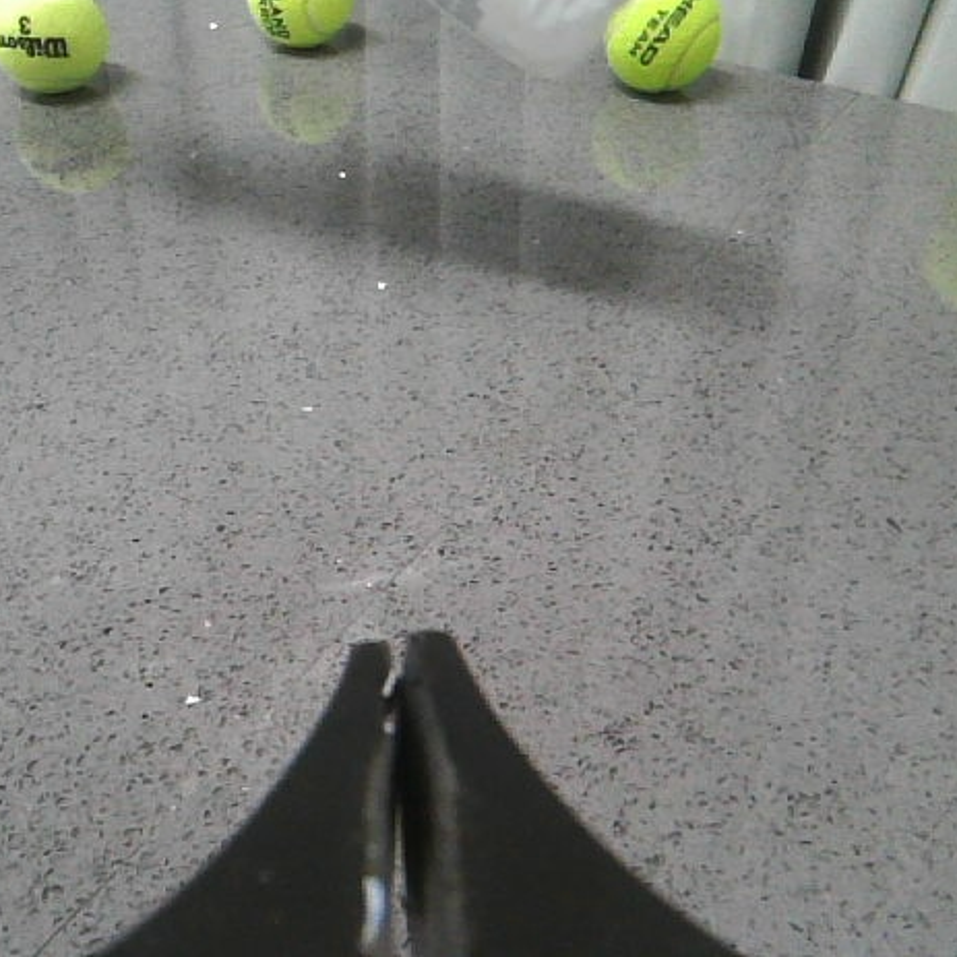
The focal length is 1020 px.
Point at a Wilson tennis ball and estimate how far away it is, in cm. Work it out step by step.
Position in the image: (662, 38)
Opposite edges: (606, 32), (720, 32)
Apparent size = 720 - 606 = 114 px
Physical size ≈ 6.3 cm
Distance = focal length * physical size / apparent size = 1020 * 6.3 / 114 = 56.4 cm
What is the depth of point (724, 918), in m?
0.246
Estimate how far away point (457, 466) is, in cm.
36.7
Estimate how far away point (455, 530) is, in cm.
34.3
